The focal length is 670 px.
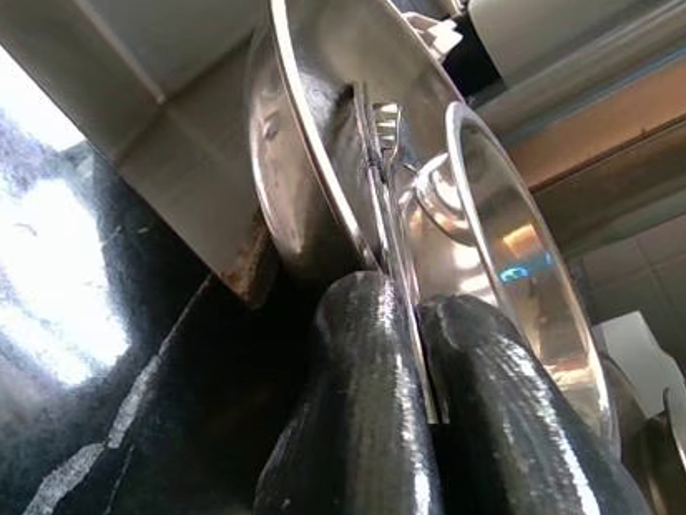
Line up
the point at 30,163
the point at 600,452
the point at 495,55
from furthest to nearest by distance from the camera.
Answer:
1. the point at 495,55
2. the point at 30,163
3. the point at 600,452

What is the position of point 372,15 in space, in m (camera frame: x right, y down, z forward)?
(0.009, -0.079, 0.222)

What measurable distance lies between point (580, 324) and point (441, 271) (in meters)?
0.096

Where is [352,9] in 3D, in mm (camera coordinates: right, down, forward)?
(3, -78, 215)

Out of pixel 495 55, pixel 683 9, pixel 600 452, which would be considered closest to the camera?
pixel 600 452

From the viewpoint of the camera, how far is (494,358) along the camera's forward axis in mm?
77

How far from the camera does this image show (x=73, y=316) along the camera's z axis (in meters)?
0.088

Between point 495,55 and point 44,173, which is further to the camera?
point 495,55

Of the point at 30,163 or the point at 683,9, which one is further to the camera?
the point at 683,9

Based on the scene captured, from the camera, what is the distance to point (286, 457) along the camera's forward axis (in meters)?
0.065

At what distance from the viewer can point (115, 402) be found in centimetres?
8.7

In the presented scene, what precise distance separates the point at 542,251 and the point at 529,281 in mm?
25

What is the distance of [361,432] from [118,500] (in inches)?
1.52

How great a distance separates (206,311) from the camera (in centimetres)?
11.2

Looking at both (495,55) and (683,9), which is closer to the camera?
(683,9)

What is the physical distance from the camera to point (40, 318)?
0.272 ft

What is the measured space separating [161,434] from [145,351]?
1.3 centimetres

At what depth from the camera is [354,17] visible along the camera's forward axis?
218 mm

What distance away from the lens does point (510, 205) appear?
0.294 meters

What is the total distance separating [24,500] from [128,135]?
16.53 inches

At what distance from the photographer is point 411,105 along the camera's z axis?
24.5 centimetres

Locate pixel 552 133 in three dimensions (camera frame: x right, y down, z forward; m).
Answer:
(0.111, -0.066, 0.366)

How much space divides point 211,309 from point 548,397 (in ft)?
0.200
